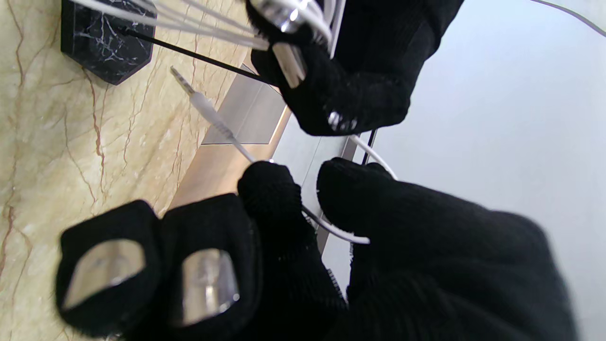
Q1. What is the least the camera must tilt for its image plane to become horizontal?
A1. ~90 deg

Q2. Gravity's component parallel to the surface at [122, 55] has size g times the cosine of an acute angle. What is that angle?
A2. ~90 deg

